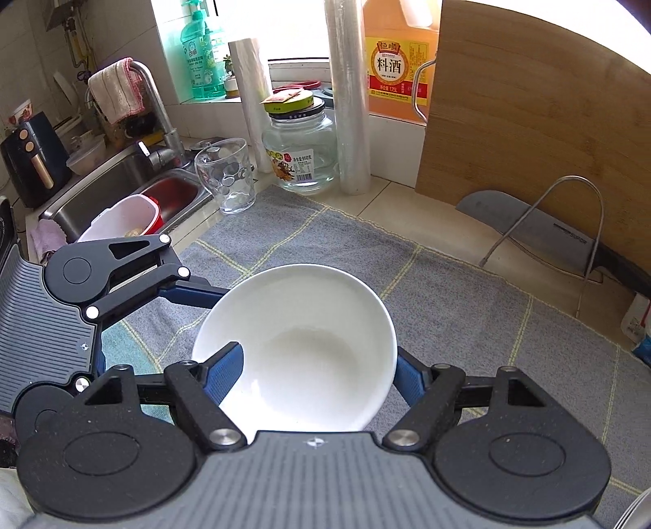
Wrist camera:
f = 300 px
Prompt: Looking at this photo, what's the depth of the point at 352,169?
Response: 42.3 cm

Prompt: Give the 3D distance separating the point at 352,169 and the point at 445,288.
Response: 22.0 cm

Prompt: How far is the point at 510,383 from where the picture was taken?
Response: 7.6 cm

